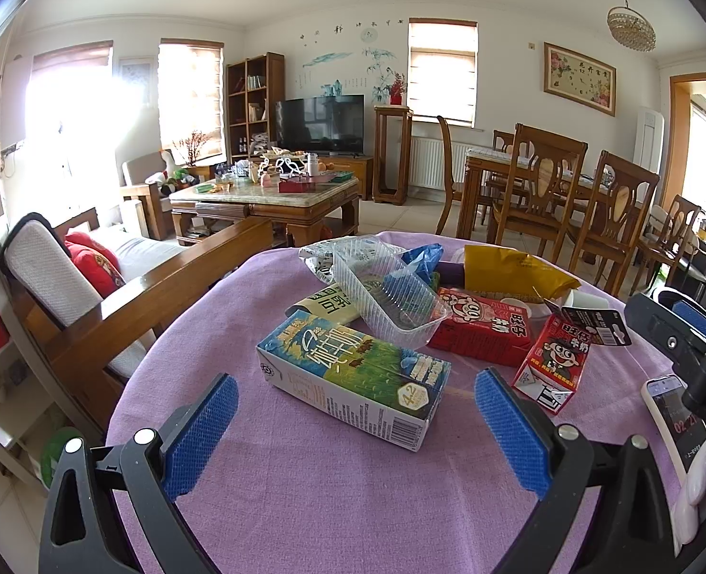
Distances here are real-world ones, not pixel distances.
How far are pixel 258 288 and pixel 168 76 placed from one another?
4127 millimetres

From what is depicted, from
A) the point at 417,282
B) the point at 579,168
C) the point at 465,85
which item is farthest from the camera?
the point at 465,85

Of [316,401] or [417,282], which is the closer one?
[316,401]

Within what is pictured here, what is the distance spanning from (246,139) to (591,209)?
433.7 cm

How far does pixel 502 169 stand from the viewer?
1.629m

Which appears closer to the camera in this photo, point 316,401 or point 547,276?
point 316,401

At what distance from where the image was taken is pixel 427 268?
0.874ft

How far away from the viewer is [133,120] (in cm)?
231.2

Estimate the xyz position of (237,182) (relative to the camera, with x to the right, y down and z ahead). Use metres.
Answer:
(-0.974, -0.889, 2.252)

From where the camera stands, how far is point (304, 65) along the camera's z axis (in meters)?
3.277

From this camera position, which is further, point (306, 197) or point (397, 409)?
point (306, 197)

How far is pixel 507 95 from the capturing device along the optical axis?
2.611m

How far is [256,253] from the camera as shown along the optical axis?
1020 millimetres

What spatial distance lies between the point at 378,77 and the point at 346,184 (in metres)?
2.199

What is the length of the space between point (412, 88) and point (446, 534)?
4009 mm

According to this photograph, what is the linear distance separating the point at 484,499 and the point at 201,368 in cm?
23.6

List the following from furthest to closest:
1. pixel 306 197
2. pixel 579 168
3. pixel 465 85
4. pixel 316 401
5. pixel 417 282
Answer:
pixel 465 85, pixel 306 197, pixel 579 168, pixel 417 282, pixel 316 401

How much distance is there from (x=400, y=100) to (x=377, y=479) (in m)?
3.520

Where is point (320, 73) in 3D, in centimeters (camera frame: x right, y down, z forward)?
(-45.4, -294.6, 328.4)

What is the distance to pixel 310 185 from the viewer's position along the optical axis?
6.165 ft

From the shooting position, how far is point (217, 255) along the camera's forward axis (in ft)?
2.814

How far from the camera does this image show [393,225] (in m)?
2.673

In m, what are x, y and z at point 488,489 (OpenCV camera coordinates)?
(0.085, 0.127, 0.139)
